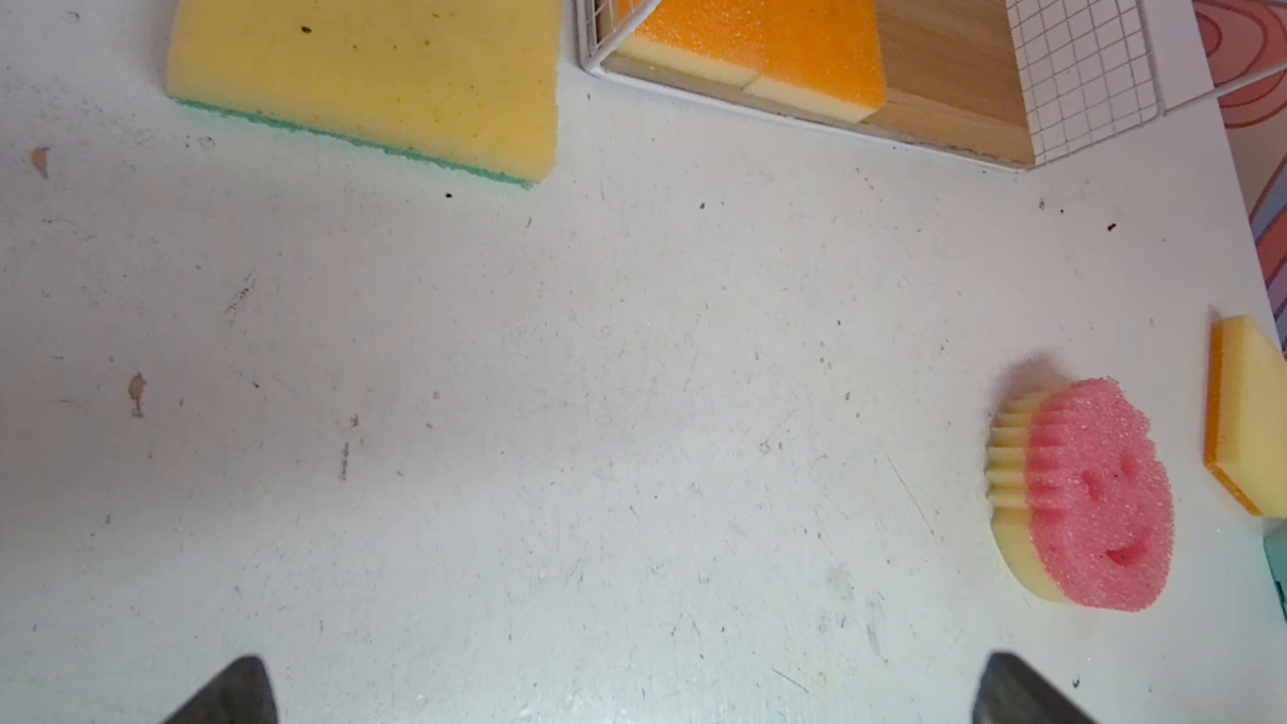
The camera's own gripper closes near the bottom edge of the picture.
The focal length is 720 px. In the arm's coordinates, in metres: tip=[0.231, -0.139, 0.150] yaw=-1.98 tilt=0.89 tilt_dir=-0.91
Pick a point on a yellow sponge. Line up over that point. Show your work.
Yellow sponge: at (369, 21)
Going straight down, the gripper lands at: (371, 600)
Gap right in the picture: about -0.020 m
Gap up in the picture: about 0.162 m
Picture right, in the arm's axes = (cos(yaw), sin(yaw)) = (cos(-1.98), sin(-1.98)) = (-0.398, -0.917)
Picture up, in the arm's axes = (-sin(yaw), cos(yaw)) = (0.917, -0.398)
Move = gap right * picture right + gap up * picture up = -0.020 * (-0.398, -0.917) + 0.162 * (0.917, -0.398) = (0.157, -0.046) m
New position = tip + move = (0.231, -0.139) + (0.157, -0.046) = (0.388, -0.185) m
Distance to move = sqrt(0.157^2 + (-0.046)^2) = 0.164 m
Lined up before moving (within 0.02 m)? 0.164 >= 0.02, so no
